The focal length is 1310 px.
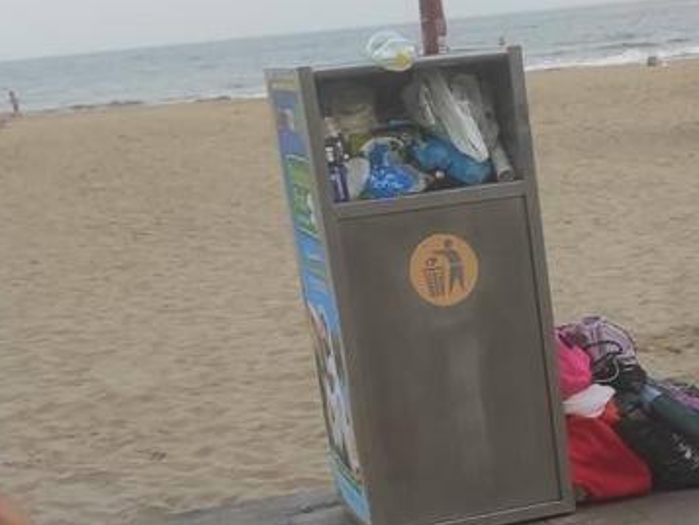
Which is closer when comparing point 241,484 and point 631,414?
point 631,414

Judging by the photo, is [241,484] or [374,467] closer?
[374,467]

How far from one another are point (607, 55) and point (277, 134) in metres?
46.3

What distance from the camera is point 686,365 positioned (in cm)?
658

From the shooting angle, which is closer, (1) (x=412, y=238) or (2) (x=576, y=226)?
(1) (x=412, y=238)

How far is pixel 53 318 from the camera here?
9.54 meters

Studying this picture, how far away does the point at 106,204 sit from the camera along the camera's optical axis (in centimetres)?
1558

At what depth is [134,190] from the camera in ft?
54.3

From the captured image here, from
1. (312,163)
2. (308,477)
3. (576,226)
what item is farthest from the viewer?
(576,226)

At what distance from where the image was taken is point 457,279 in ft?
12.4

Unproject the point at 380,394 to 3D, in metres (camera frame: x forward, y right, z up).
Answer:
(3.81, 0.09, -0.38)

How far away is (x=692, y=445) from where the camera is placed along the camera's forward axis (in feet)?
13.4

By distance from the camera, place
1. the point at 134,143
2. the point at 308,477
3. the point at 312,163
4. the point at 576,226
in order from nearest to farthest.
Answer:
1. the point at 312,163
2. the point at 308,477
3. the point at 576,226
4. the point at 134,143

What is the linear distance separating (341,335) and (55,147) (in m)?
20.9

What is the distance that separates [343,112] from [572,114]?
18673 millimetres

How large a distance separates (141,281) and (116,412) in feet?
13.0

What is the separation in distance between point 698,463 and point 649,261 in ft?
18.2

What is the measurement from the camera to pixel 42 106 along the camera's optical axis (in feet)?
176

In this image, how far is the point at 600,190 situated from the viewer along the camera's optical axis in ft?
43.2

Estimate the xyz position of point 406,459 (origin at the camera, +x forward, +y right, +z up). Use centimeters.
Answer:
(386, 17, -58)

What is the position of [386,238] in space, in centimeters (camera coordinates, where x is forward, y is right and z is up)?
(374, 11, 7)

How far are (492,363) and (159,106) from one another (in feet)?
121

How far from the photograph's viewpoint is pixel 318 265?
3.91 metres
